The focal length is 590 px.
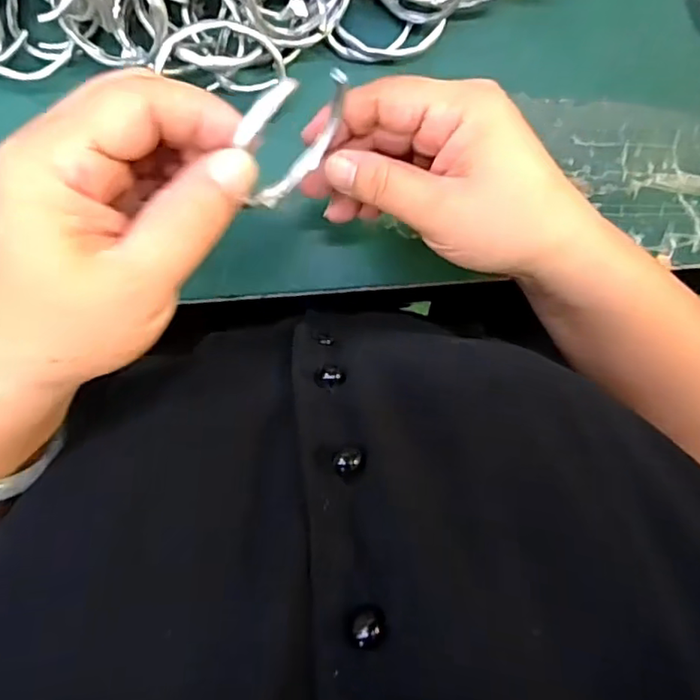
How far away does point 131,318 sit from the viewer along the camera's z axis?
0.580 ft

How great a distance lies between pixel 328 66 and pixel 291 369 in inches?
7.54

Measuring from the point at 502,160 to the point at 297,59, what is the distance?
0.519 feet

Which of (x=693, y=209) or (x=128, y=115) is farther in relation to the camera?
(x=693, y=209)

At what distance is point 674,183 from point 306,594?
309 millimetres

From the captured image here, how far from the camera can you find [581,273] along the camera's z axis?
0.241 meters

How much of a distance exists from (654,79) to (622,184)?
60mm

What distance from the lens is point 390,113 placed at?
0.231 meters

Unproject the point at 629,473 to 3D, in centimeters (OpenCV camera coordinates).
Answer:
(9.2, 4.0, 20.2)

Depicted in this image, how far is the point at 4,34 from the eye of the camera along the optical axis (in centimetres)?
29.6

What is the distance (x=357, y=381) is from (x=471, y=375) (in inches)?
1.66

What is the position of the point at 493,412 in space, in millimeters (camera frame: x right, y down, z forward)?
(49, 21, 206)

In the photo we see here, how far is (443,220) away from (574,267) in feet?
0.185

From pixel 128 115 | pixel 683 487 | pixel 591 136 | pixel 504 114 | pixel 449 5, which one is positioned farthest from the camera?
pixel 591 136

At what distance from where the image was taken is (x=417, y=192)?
234mm

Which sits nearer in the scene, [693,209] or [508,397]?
[508,397]

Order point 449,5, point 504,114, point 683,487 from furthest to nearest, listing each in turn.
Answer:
point 449,5 → point 504,114 → point 683,487

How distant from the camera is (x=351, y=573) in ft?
0.566

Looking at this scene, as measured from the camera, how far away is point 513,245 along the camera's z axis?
23.3 centimetres

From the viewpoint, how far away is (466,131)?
0.225 metres

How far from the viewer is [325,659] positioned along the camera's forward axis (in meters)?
0.161

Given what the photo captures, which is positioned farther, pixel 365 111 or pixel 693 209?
pixel 693 209

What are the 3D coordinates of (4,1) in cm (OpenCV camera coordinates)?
(-18.5, -18.6, 29.9)
